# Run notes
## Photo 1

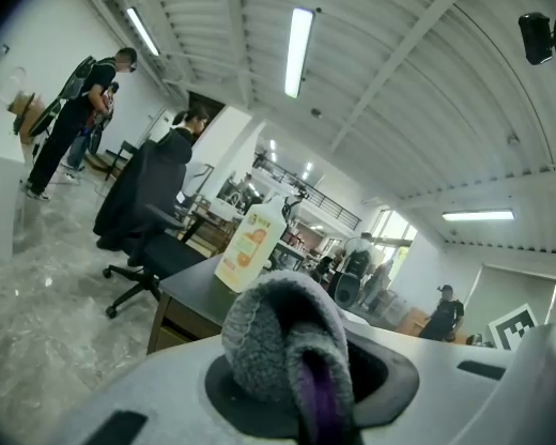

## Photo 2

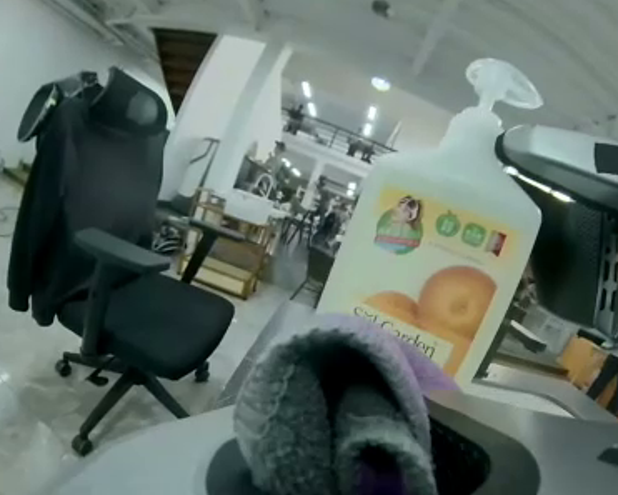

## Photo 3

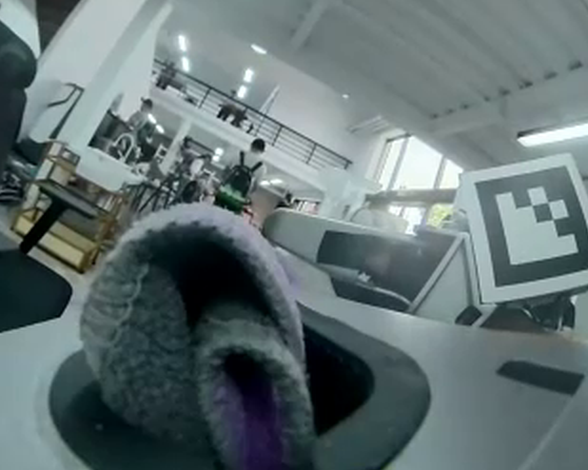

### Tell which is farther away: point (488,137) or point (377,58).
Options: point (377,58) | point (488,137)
point (488,137)

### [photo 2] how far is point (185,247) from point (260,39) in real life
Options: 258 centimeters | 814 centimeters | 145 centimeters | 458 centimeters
258 centimeters

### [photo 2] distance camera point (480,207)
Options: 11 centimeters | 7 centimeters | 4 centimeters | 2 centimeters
11 centimeters

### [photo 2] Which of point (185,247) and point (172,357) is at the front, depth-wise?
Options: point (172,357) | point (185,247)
point (172,357)

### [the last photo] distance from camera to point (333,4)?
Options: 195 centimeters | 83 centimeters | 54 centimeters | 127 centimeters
195 centimeters

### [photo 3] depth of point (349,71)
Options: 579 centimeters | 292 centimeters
292 centimeters

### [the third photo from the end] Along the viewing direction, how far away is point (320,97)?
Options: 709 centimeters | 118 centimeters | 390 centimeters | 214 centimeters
214 centimeters

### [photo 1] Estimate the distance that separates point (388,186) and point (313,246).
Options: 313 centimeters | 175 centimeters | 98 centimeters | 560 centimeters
313 centimeters

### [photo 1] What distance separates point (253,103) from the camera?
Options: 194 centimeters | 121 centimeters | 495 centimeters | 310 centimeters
310 centimeters

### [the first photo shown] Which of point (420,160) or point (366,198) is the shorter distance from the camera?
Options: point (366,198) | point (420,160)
point (420,160)

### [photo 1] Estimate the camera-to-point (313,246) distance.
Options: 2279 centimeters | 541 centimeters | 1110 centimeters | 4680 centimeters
541 centimeters

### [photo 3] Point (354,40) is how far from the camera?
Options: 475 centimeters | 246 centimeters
246 centimeters

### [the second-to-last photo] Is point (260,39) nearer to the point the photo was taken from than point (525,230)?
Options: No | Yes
No

